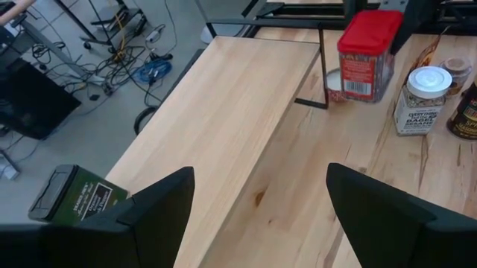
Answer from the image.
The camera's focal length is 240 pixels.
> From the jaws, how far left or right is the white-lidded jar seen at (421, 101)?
right by 22.4 cm
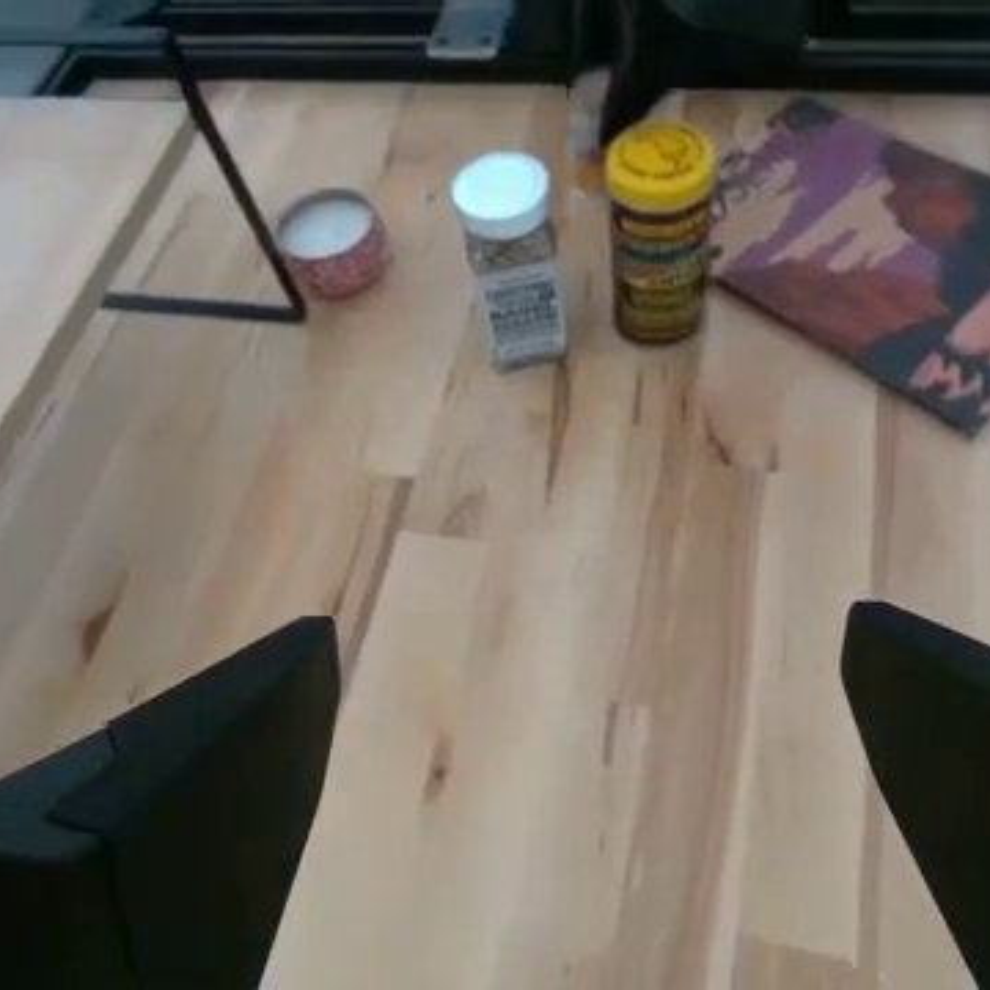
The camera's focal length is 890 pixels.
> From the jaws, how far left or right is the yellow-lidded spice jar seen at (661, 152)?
right by 5.7 cm
